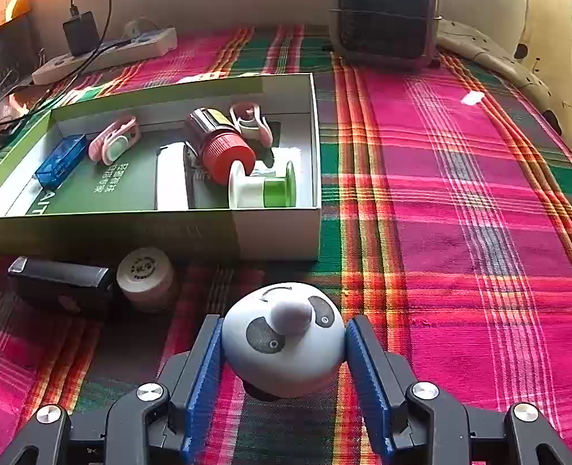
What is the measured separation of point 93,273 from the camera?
0.139m

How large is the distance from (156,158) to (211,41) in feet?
1.007

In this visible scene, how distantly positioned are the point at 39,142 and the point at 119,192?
0.124 metres

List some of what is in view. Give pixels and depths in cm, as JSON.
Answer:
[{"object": "white-green spool", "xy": [262, 186], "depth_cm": 16.9}, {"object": "red bottle", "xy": [219, 146], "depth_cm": 19.1}, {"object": "green box", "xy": [144, 234], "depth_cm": 15.8}, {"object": "round white tin", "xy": [145, 276], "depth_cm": 14.5}, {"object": "small heater", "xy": [384, 7], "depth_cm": 28.8}, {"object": "power strip", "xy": [106, 57], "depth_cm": 41.7}]

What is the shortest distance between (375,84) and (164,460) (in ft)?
1.092

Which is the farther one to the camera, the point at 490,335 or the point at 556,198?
the point at 556,198

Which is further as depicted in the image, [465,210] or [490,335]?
[465,210]

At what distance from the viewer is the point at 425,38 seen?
0.975 ft

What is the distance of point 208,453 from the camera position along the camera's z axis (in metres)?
0.109

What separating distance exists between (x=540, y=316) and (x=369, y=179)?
12.8 cm

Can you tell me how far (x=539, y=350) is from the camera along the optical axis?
0.407ft

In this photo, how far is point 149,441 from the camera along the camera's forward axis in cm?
6.3

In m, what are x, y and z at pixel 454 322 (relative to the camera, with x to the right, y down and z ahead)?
(0.076, 0.040, 0.140)

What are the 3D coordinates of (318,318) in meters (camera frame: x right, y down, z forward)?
(0.010, 0.028, 0.110)

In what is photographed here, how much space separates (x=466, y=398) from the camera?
11.6cm

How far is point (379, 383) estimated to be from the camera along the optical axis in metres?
0.082

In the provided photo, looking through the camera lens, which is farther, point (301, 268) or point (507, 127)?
point (507, 127)

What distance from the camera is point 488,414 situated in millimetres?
69
